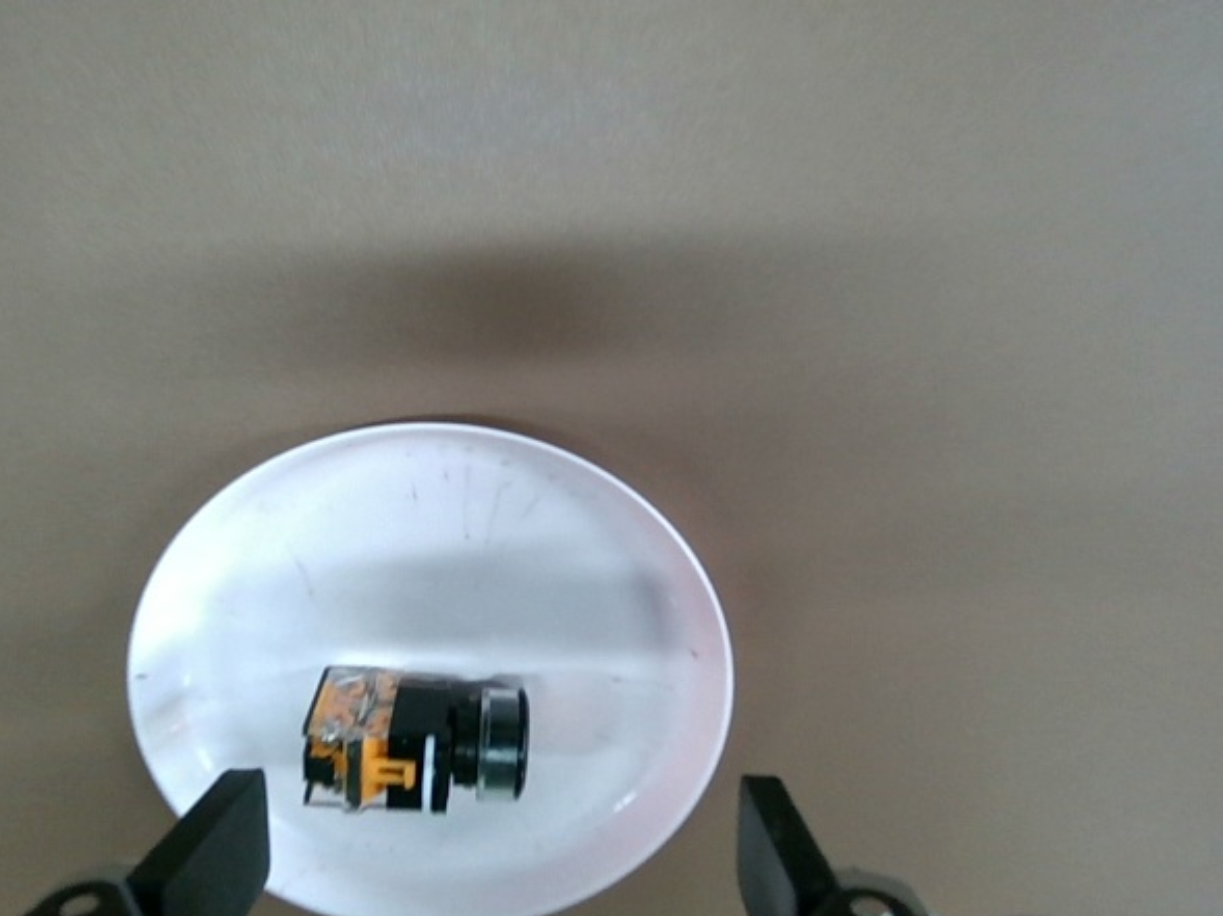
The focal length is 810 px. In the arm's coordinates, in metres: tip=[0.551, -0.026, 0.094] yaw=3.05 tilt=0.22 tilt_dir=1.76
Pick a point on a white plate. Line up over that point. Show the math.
White plate: at (472, 551)
Spot straight below the gripper: (506, 590)
Error right in the image ≈ -0.010 m
Error up in the image ≈ 0.014 m
Image right, in the arm's axes = (cos(yaw), sin(yaw)) = (cos(3.05), sin(3.05)) = (-0.996, 0.091)
Image up, in the arm's axes = (-sin(yaw), cos(yaw)) = (-0.091, -0.996)
Move = error right · image right + error up · image up = -0.010 · (-0.996, 0.091) + 0.014 · (-0.091, -0.996) = (0.009, -0.015) m
Goal = tip + move = (0.551, -0.026) + (0.009, -0.015) = (0.560, -0.041) m
Length of the move = √(0.009² + (-0.015)²) = 0.017 m
Lined up before moving (within 0.02 m)? 0.017 < 0.02, so yes
